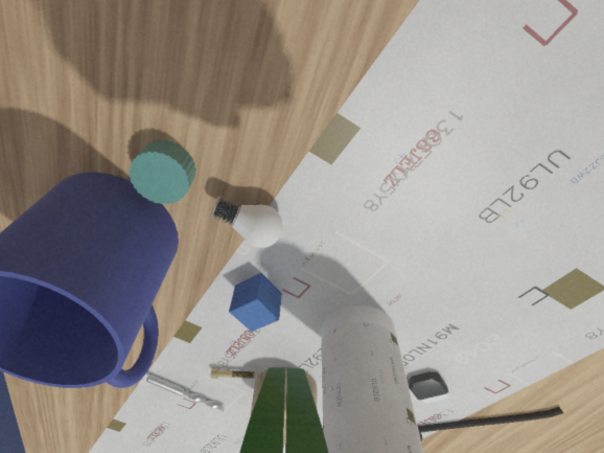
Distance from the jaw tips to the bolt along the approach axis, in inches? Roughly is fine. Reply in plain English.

Around 4 inches to go.

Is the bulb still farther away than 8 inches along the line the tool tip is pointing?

no

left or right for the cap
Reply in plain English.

Looks like left.

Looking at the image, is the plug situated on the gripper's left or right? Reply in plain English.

Should be right.

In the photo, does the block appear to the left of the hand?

yes

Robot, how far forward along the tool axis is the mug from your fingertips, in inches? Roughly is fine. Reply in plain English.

It's 2 inches.

